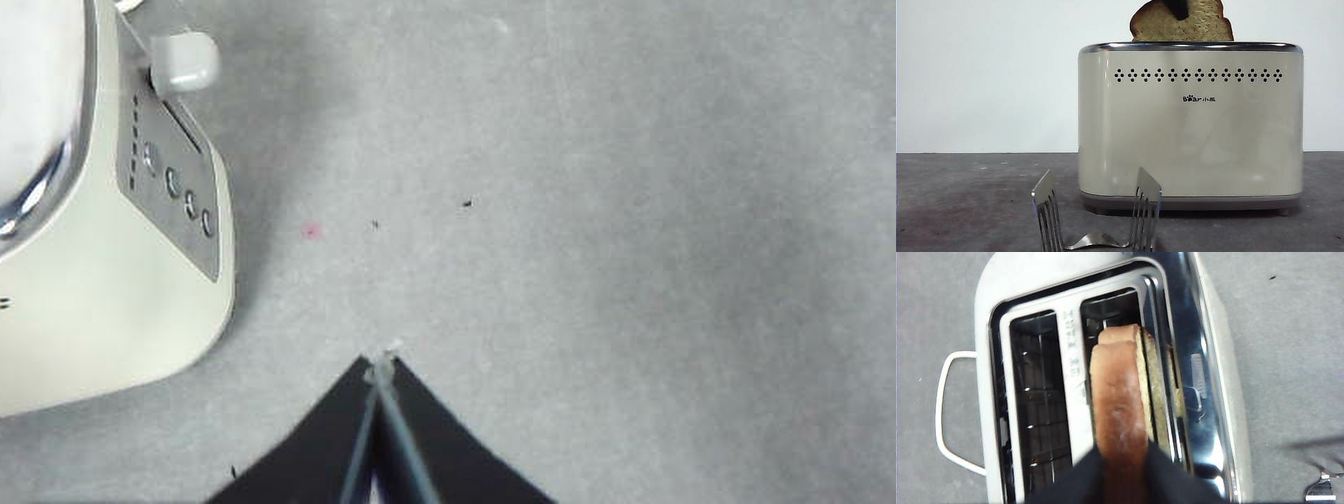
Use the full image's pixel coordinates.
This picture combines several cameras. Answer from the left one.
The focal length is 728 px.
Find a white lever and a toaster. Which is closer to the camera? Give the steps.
White lever: at (183, 60), depth ≈ 30.2 cm
Toaster: at (36, 250), depth ≈ 23.9 cm
Compare the depths: 23.9 < 30.2
Closer to the camera: toaster
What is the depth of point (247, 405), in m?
0.38
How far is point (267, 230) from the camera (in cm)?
41.6
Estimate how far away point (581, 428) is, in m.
0.35
